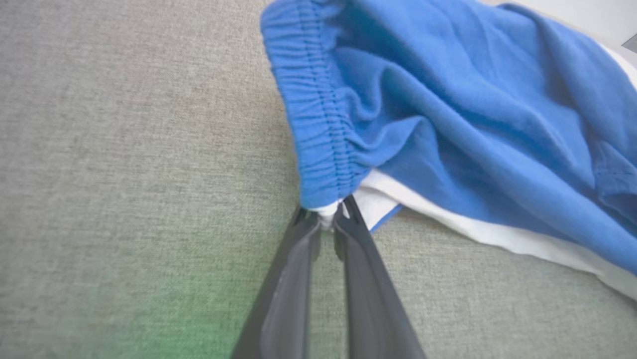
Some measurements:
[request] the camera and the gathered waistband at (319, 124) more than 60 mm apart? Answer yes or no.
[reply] yes
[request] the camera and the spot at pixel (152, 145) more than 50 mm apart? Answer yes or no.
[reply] yes
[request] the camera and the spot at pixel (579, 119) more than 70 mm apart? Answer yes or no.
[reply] yes
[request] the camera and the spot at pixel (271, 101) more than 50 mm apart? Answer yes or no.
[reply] yes
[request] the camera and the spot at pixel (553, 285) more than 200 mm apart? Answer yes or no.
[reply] no
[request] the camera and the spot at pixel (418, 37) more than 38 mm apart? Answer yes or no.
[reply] yes
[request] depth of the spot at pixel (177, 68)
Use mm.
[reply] 116
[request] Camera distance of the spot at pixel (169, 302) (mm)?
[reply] 80
